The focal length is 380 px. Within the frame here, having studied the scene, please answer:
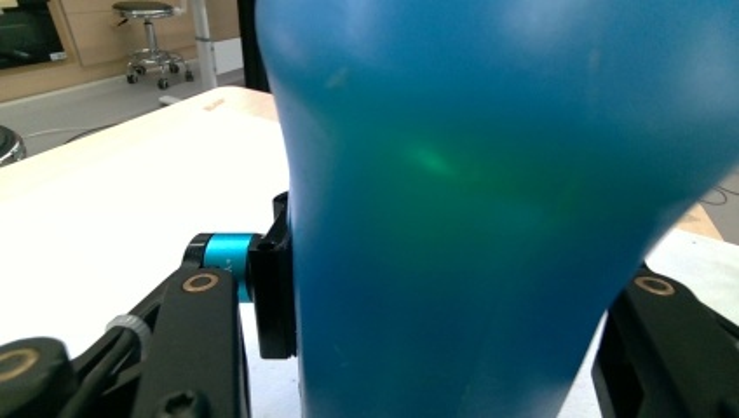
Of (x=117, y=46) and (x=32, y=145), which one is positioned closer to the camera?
(x=32, y=145)

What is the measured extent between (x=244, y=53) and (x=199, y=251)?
127.1 cm

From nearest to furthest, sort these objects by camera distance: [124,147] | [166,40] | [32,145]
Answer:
[124,147] → [32,145] → [166,40]

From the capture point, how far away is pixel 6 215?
0.246 meters

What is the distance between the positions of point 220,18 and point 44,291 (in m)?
2.196

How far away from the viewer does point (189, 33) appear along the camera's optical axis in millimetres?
2652

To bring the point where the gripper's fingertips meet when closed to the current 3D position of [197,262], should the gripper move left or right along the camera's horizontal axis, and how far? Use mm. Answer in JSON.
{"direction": "left", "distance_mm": 50}

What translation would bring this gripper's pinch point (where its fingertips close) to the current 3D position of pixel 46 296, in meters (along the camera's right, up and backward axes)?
(-0.178, -0.038, -0.081)

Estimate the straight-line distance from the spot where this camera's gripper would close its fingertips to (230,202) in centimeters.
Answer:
20.2

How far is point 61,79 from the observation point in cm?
215.9

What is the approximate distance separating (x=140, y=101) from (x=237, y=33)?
0.728 meters

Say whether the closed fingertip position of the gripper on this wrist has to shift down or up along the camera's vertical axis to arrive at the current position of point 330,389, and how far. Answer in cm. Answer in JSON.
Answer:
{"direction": "down", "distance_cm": 2.8}

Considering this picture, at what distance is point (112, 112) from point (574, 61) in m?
2.482

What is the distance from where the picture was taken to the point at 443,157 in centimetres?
4.3

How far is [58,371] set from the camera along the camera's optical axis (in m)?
0.053

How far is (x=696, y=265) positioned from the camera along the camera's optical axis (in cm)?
26.9

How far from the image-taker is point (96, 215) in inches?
10.02

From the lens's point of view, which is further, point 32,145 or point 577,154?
point 32,145

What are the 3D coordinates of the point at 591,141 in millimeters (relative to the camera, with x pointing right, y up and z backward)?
(24, 7, -40)

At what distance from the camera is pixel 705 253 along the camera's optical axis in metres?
0.284

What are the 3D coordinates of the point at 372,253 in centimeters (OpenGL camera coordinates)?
(0.0, -0.6, -5.3)

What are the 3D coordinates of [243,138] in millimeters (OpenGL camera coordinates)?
(-126, 70, -375)

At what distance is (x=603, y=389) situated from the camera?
0.065m

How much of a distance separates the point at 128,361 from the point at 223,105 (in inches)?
18.31

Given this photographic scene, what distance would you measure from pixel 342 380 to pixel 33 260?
236 mm

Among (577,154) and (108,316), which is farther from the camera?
(108,316)

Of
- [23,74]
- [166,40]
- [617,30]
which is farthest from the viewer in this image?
[166,40]
